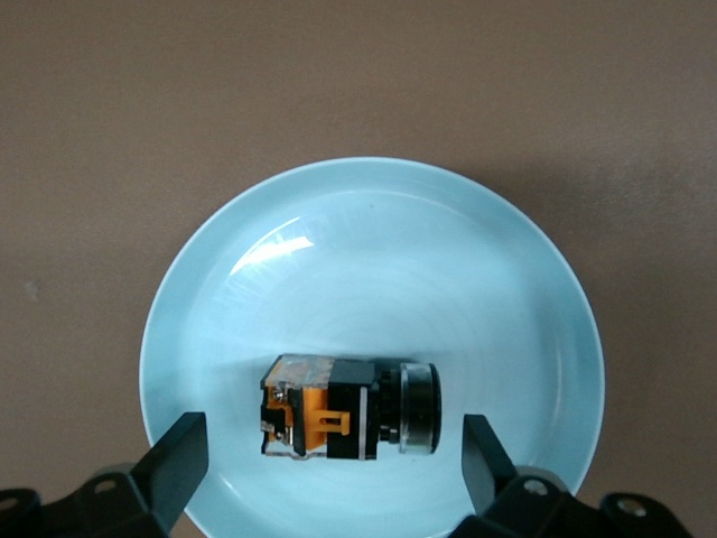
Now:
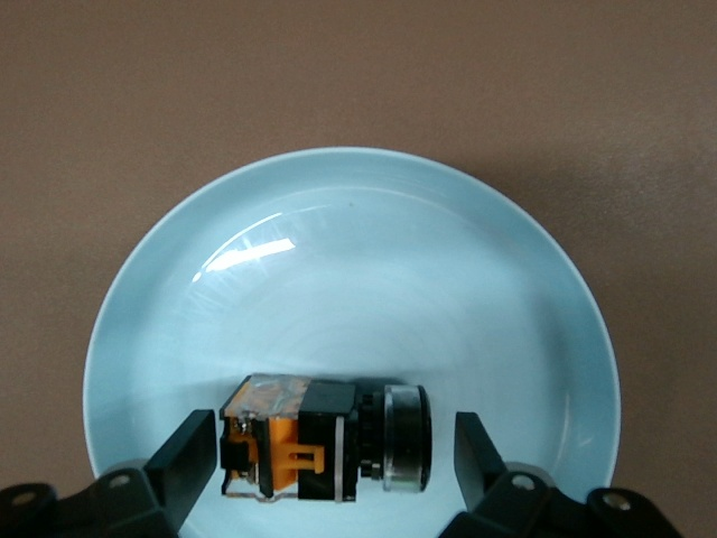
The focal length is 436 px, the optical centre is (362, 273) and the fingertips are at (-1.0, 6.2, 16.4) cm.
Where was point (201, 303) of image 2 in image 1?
[239, 291]
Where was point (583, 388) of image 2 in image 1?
[572, 367]
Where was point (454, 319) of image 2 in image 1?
[460, 307]
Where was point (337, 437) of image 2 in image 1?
[362, 404]
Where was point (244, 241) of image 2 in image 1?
[277, 237]
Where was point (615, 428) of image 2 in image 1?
[600, 402]
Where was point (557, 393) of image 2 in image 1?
[550, 373]
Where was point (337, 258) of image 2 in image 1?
[359, 252]
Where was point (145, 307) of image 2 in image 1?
[191, 295]
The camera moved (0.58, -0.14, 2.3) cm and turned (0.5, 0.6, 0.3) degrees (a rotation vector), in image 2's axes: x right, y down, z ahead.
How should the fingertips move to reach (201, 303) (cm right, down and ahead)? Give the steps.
Same point in image 1: (239, 291)
Lens distortion: small
Without the rotation = (239, 291) rotated by (-0.5, -0.6, -0.3) degrees = (234, 296)
Disparity in x = 234 − 201 = 33 px
Pixels from centre = 234 − 362 = -128 px
Depth = (focal length × move right − pixels from centre × move ahead) ÷ disparity = (436 × 0.58 − (-128) × 2.3) ÷ 33 = (252.88 − (-294.4)) ÷ 33 = 547.28 ÷ 33 = 16.6 cm
Right of the camera = (x − centre x) × depth ÷ focal length = (201 − 362) × 16.6 ÷ 436 = -6.1 cm
Down from the camera = (y − centre y) × depth ÷ focal length = (303 − 273) × 16.6 ÷ 436 = 1.1 cm
From the fingertips = (right, down, depth) − fingertips = (-6.1, 1.1, 16.6) − (-1.0, 6.2, 16.4) = (-5.1, -5.1, 0.2) cm
Would the fingertips close on that exact spot? no
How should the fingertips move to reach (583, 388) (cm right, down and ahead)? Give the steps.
Same point in image 1: (572, 367)
Lens distortion: small
Without the rotation = (572, 367) rotated by (-0.5, -0.6, -0.3) degrees = (567, 369)
Disparity in y = 369 − 388 = -19 px
Pixels from centre = 369 − 273 = 96 px
Depth = (focal length × move down − pixels from centre × move ahead) ÷ disparity = (436 × (-0.14) − 96 × 2.3) ÷ (-19) = (-61.04 − 220.8) ÷ (-19) = -281.84 ÷ (-19) = 14.8 cm
Right of the camera = (x − centre x) × depth ÷ focal length = (583 − 362) × 14.8 ÷ 436 = 7.5 cm
Down from the camera = (y − centre y) × depth ÷ focal length = (388 − 273) × 14.8 ÷ 436 = 3.9 cm
From the fingertips = (right, down, depth) − fingertips = (7.5, 3.9, 14.8) − (-1.0, 6.2, 16.4) = (8.5, -2.3, -1.6) cm
Would the fingertips close on that exact spot? no
